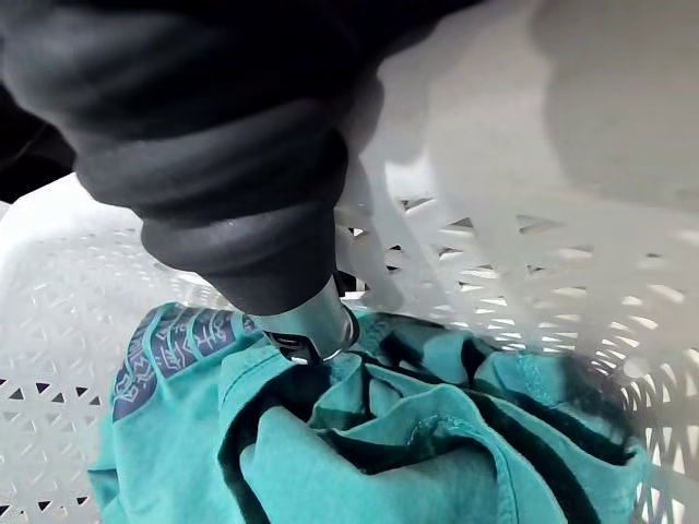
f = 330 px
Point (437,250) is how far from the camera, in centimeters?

8.7 cm

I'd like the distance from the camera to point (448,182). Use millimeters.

67 mm

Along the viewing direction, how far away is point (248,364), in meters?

0.140 m

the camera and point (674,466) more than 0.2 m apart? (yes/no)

no

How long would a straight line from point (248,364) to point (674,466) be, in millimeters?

141 mm

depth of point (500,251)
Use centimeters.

8.4 cm

